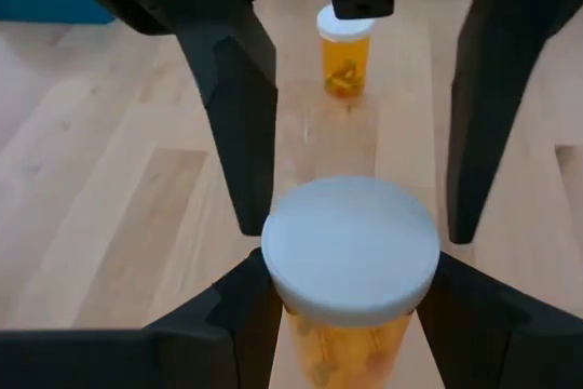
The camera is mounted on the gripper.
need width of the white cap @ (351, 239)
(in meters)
0.043
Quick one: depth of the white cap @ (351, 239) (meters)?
0.086
